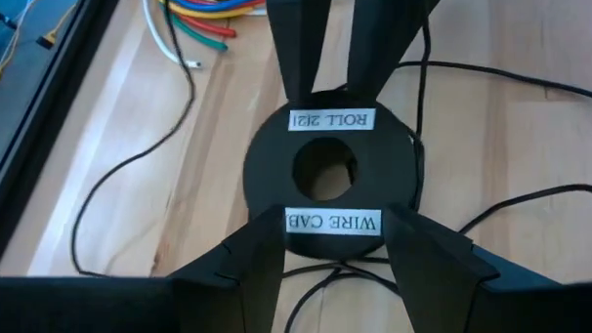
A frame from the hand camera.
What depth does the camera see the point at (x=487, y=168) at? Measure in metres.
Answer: 0.135 m
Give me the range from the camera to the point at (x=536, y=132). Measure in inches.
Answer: 5.2 in
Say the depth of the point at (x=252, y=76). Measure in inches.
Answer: 8.0 in
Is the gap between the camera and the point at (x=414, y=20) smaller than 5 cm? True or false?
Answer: false
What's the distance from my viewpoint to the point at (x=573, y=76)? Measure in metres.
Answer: 0.136 m
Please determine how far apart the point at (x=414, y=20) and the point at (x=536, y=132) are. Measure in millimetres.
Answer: 74 mm
